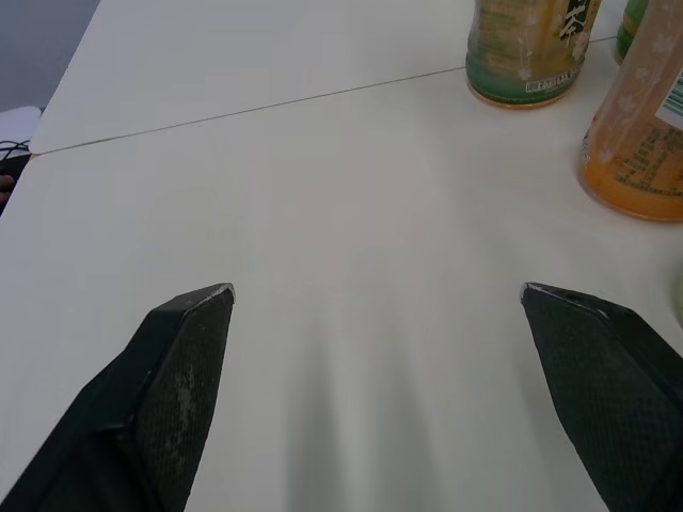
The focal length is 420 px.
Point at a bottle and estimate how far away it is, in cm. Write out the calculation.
Location: (527, 45)
Edge pixels: (467, 53), (584, 53)
Size in the image = 584 - 467 = 117 px
True size ≈ 6.1 cm
Depth = focal length · true size / size in the image = 420 · 6.1 / 117 = 21.9 cm
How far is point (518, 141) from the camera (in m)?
0.22
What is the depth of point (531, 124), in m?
0.23
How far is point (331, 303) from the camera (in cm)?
18.5
